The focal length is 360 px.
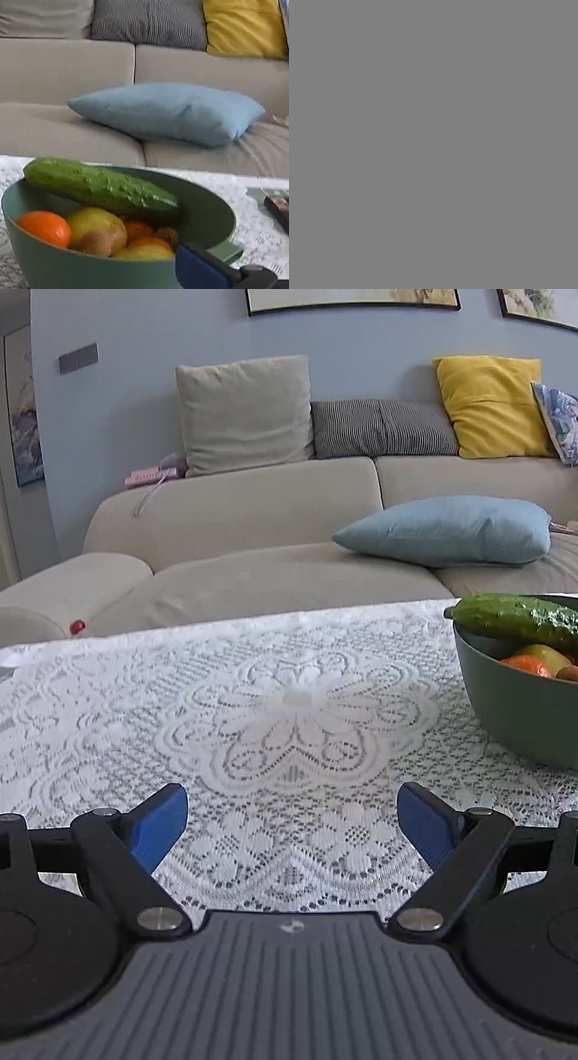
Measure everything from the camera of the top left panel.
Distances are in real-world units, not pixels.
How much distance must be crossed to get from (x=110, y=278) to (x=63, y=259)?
0.107 feet

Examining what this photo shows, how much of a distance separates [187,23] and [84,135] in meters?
0.849

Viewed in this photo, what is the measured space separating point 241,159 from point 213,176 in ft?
0.574

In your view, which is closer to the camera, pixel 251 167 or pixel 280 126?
pixel 251 167

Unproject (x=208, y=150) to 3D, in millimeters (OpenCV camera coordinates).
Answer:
(150, 14, 841)

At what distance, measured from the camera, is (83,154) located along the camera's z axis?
755 millimetres

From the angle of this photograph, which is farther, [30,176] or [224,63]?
[224,63]

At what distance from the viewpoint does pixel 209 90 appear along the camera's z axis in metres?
0.975

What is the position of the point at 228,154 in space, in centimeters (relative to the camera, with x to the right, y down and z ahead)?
(19.9, 2.1, 83.6)

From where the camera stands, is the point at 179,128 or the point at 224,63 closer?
the point at 179,128

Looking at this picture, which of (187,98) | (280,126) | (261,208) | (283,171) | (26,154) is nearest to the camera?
(261,208)

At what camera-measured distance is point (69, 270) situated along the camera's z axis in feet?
0.718

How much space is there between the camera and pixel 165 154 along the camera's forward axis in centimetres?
82.9

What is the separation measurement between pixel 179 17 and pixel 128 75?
347 millimetres

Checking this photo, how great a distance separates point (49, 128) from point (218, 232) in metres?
0.644

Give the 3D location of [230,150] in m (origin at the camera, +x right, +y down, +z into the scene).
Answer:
(0.210, 0.014, 0.860)

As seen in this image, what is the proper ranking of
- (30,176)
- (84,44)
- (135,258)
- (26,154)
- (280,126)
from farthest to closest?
(84,44)
(280,126)
(26,154)
(30,176)
(135,258)

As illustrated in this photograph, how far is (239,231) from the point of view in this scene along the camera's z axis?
17.82 inches

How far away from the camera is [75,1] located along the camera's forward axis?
1.430 m

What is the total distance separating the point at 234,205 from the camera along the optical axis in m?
0.545

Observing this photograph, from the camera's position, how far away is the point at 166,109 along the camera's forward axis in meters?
0.861

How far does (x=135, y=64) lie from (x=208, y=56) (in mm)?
307

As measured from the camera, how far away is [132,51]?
56.30 inches
